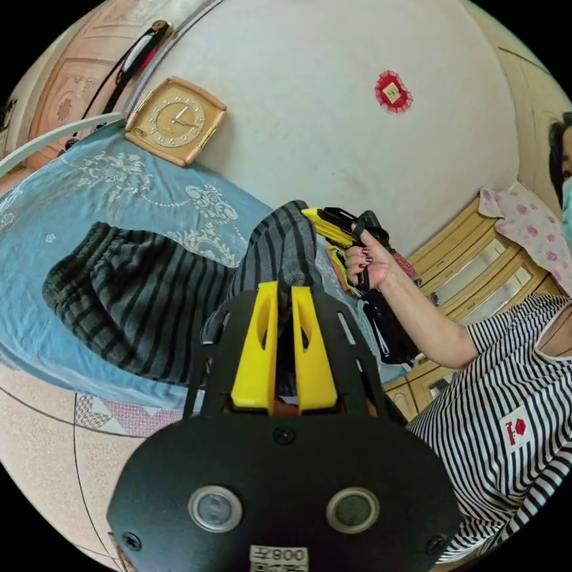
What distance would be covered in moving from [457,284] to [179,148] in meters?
2.410

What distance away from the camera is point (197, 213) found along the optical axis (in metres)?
0.622

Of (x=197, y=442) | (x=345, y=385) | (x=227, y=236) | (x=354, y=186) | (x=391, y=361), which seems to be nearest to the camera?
(x=197, y=442)

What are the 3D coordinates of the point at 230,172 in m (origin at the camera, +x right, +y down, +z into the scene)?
(-0.322, -0.660, 0.977)

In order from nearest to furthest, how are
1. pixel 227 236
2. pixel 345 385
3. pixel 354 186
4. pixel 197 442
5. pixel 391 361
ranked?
pixel 197 442 → pixel 345 385 → pixel 227 236 → pixel 391 361 → pixel 354 186

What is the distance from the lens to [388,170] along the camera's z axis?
3.631 feet

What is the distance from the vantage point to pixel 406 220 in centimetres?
151.9

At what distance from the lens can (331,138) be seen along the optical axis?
0.910 m

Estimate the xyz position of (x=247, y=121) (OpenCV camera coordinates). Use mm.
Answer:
(-200, -860, 773)

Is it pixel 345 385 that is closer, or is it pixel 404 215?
pixel 345 385

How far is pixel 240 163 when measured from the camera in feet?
3.112

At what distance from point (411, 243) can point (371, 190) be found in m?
0.943

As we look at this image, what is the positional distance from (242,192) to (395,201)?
1206 mm

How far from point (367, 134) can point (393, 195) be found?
563 millimetres

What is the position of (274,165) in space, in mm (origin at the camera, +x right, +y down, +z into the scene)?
(-70, -707, 1001)

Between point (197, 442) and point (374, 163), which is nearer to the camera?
point (197, 442)

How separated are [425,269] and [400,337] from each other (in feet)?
4.225

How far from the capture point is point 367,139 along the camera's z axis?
0.926m

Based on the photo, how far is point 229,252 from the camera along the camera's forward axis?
2.059 ft

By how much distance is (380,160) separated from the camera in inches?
40.99

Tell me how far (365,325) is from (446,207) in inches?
63.55

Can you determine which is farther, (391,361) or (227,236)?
(391,361)

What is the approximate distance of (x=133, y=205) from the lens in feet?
1.395
